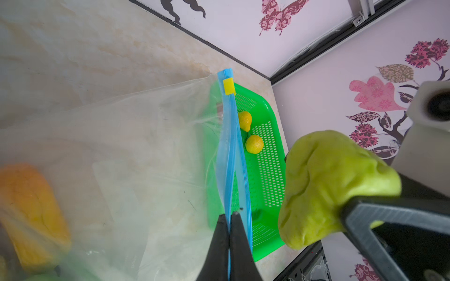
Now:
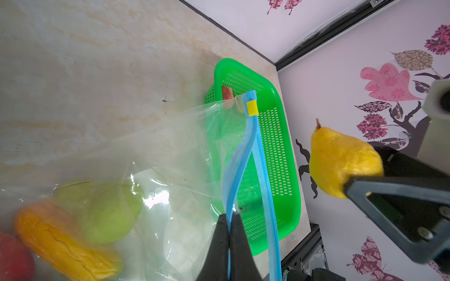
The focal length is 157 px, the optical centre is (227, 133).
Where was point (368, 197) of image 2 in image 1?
moved
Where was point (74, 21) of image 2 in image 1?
[87, 54]
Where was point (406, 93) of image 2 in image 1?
[392, 103]
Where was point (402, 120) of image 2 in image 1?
[391, 129]
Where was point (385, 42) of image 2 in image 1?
[370, 58]
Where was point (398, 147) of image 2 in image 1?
[389, 155]
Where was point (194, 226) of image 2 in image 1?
[194, 237]
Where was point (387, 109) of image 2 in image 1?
[376, 119]
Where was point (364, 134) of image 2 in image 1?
[357, 143]
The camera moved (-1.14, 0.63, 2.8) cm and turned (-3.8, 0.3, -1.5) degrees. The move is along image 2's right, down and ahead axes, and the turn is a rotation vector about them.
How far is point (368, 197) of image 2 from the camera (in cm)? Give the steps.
In image 1: it moved, so can't triangulate
Depth by eye ≈ 12.7 cm
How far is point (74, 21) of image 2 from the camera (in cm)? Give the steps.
In image 1: (87, 54)
Lens distortion: small, but non-square pixels can throw off triangulation
Depth by eye ≈ 25.4 cm
